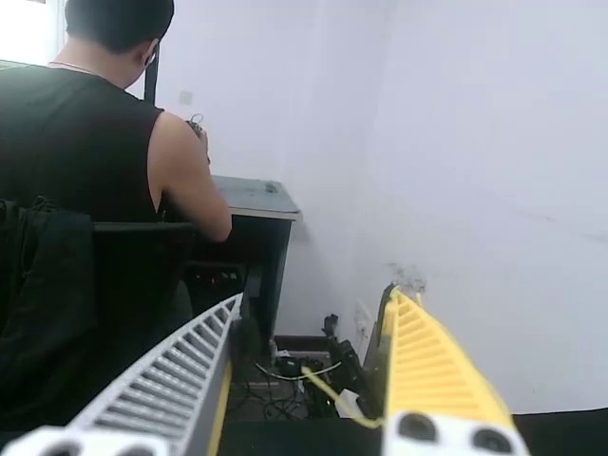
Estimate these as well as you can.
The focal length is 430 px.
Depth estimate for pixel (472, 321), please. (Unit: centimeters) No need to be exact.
Roughly 106 cm.
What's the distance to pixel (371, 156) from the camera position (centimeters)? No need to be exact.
Roughly 171 cm.
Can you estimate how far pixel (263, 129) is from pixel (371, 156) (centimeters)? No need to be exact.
roughly 46 cm
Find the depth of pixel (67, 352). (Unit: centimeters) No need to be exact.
About 65 cm from the camera.
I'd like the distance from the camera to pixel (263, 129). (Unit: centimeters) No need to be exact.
It's 181 cm away.
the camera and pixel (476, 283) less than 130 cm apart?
yes
